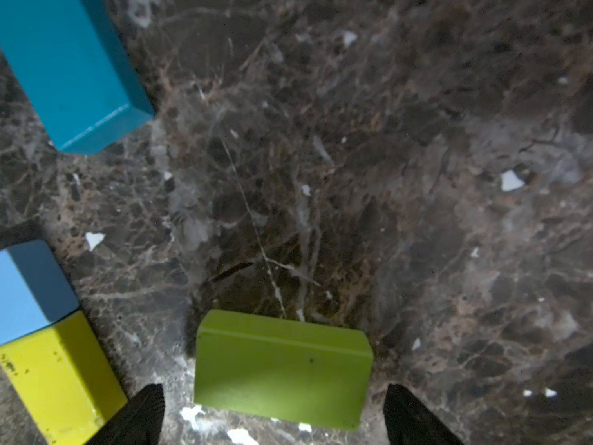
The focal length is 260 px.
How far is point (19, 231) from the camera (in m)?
0.104
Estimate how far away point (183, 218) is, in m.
0.098
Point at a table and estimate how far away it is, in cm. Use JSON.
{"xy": [470, 204], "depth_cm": 9.0}
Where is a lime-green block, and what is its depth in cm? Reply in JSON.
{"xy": [282, 367], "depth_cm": 9.0}
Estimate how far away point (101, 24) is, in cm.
7.8
